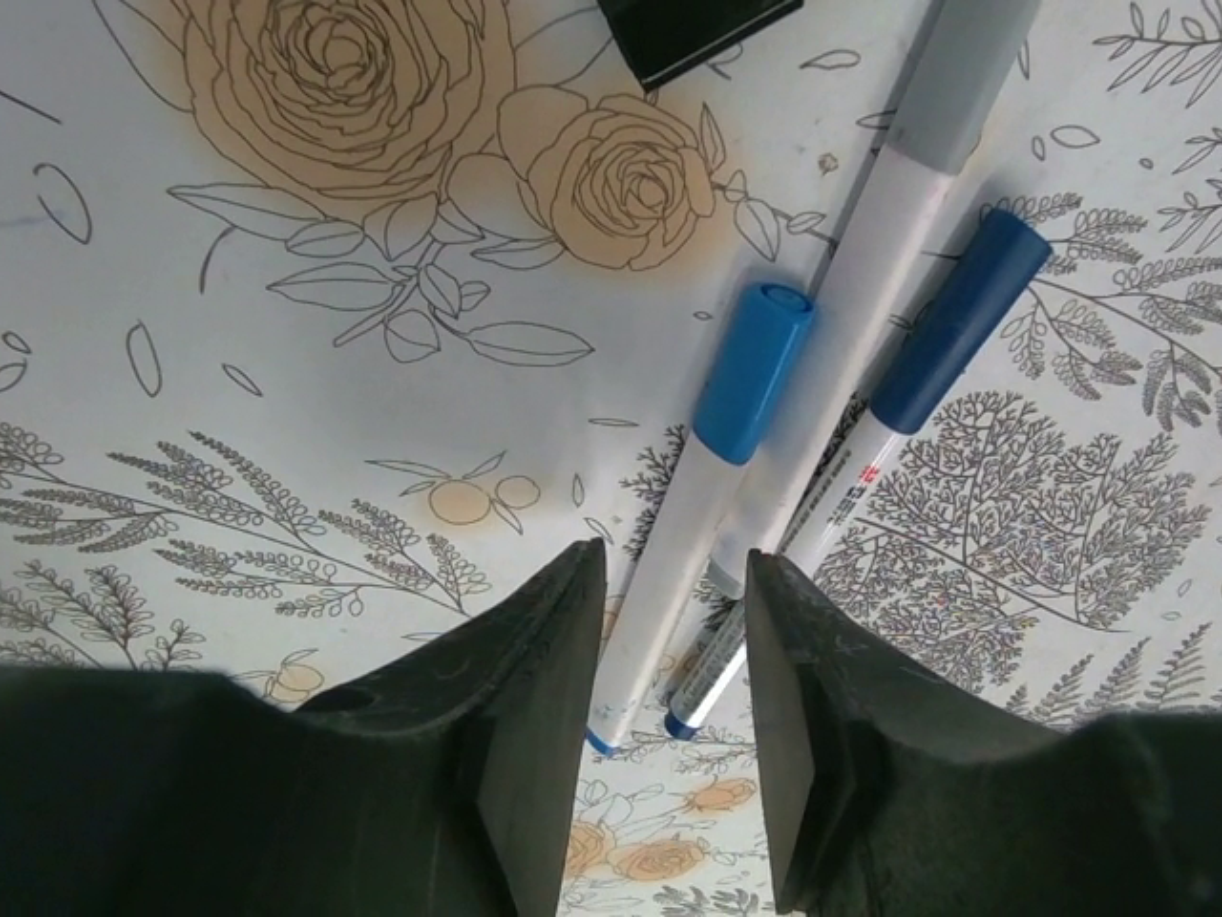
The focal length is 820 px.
<question>What's the minimum gripper opening that fits around the blue cap at (1007,253) (inches)? Answer in JSON.</question>
<answer>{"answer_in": 0.4}</answer>
<question>Report the longest visible dimension of the blue cap at (1007,253). Report lengths in inches. Answer in JSON.</question>
<answer>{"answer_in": 1.6}</answer>
<question>The white pen at (770,319) — depth (inches)? Answer in JSON.</question>
<answer>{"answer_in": 5.2}</answer>
<question>Measure how far the white pen at (770,319) and the blue cap at (1007,253) are from each other. Report lengths in inches. Answer in JSON.</question>
<answer>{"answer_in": 1.6}</answer>
